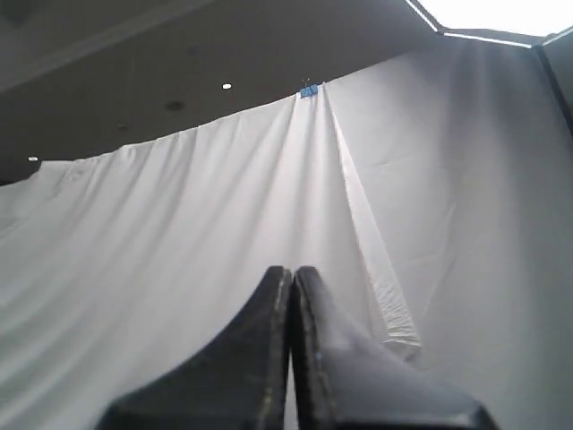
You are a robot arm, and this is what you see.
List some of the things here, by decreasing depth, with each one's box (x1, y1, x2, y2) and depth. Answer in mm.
1. blue clip: [300, 84, 319, 99], 1212 mm
2. white curtain: [0, 41, 573, 430], 1094 mm

